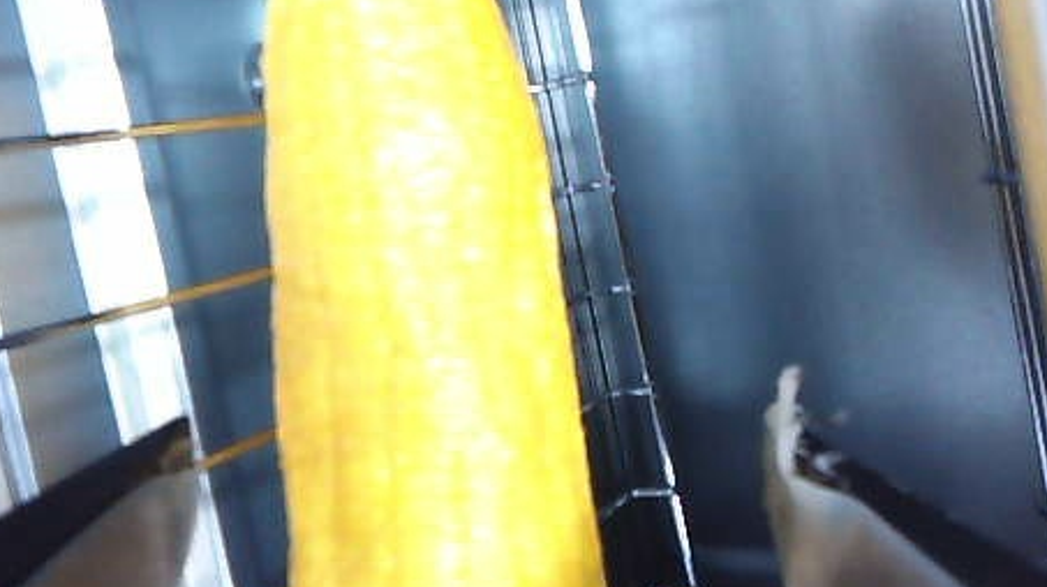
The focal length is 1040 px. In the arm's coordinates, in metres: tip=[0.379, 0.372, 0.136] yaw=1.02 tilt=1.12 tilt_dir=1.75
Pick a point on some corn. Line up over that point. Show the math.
Corn: pixel (426, 389)
Spot straight below the gripper: (488, 445)
Gap right in the image: about -0.018 m
Gap up in the image: about 0.004 m
Image right, in the arm's axes = (cos(yaw), sin(yaw)) = (cos(1.02), sin(1.02)) = (0.523, 0.852)
Image up, in the arm's axes = (-sin(yaw), cos(yaw)) = (-0.852, 0.523)
Move = gap right * image right + gap up * image up = -0.018 * (0.523, 0.852) + 0.004 * (-0.852, 0.523) = (-0.013, -0.013) m
Target = tip + move = (0.379, 0.372) + (-0.013, -0.013) = (0.366, 0.359) m
Length of the move = sqrt((-0.013)^2 + (-0.013)^2) = 0.018 m
Lined up before moving (within 0.02 m)? 0.018 < 0.02, so yes
